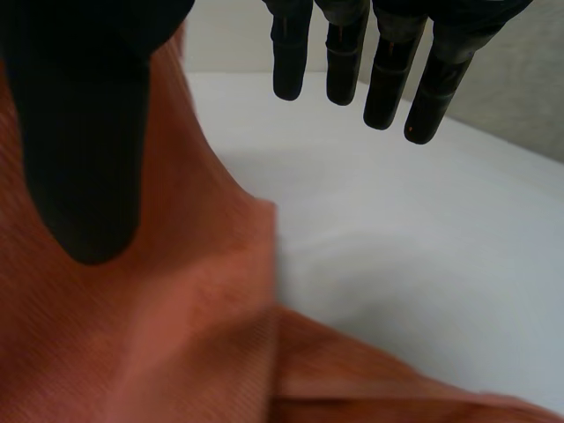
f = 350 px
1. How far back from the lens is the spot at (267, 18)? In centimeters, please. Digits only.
87.3
